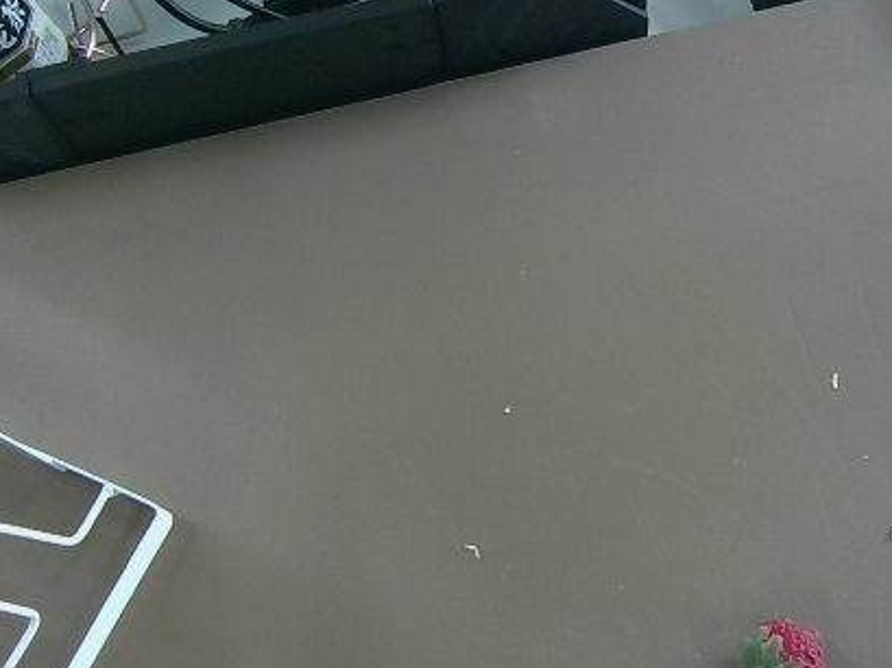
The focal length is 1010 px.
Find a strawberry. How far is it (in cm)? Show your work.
Pixel: (786, 651)
Edges: (742, 661), (823, 661)
Size in the image = 823 - 742 = 81 px
True size ≈ 3.0 cm
Distance = focal length * true size / size in the image = 1010 * 3.0 / 81 = 37.4 cm
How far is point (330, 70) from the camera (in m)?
0.486
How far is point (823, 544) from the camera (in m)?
0.428
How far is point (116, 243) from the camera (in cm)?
47.7
